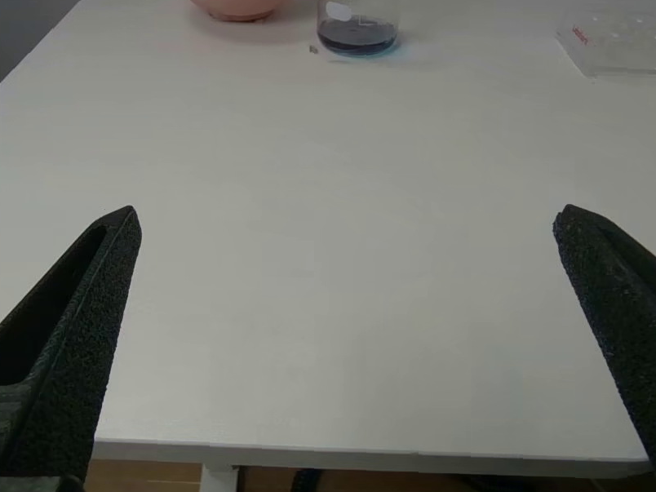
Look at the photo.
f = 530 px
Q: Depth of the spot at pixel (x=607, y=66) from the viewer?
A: That's 18.1 inches.
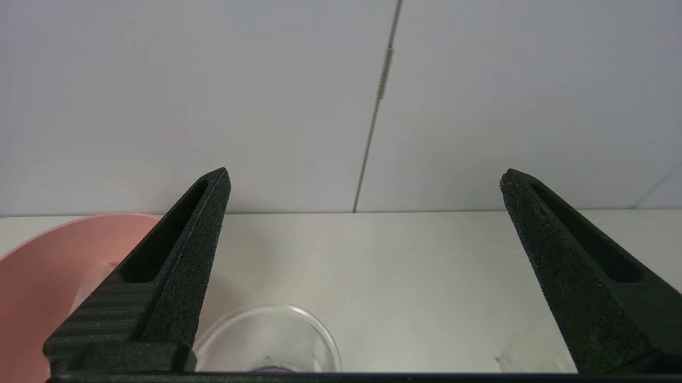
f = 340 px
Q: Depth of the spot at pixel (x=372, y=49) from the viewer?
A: That's 11.0 inches.
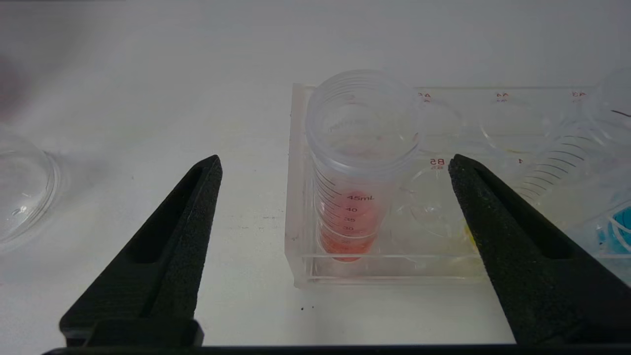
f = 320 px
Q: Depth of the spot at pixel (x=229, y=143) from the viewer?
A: That's 9.0 inches.
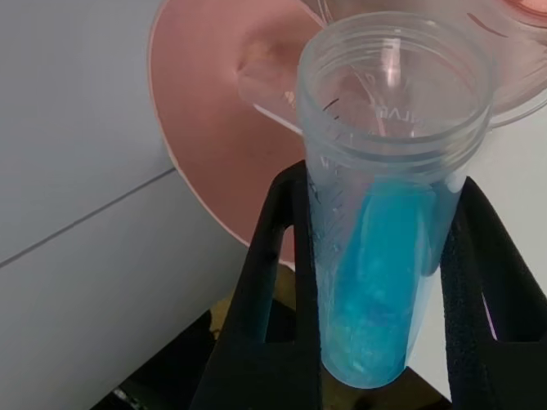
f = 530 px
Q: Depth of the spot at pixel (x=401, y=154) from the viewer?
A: That's 3.5 inches.
